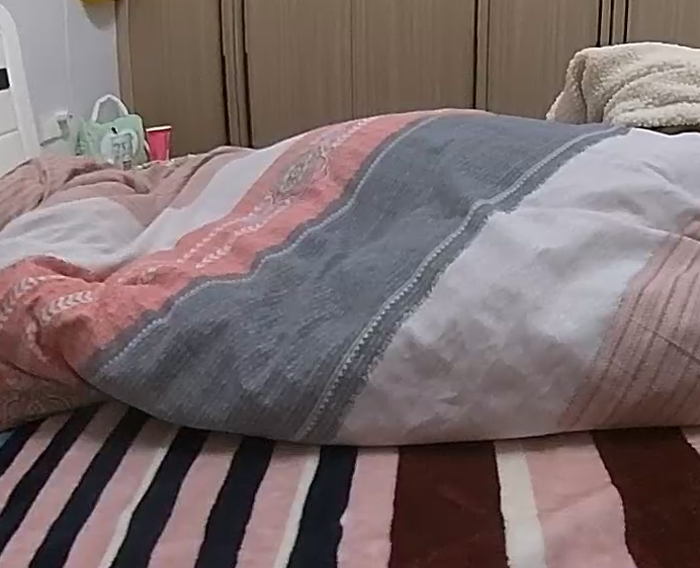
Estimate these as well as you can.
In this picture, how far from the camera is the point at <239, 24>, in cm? 200.7cm.
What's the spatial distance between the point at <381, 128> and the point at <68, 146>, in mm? 1442mm.
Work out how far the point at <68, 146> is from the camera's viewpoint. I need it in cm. 178.8cm.
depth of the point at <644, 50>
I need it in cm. 79.6cm.
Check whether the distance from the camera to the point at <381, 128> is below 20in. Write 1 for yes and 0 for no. 0
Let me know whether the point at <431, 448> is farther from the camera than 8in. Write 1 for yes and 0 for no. 1
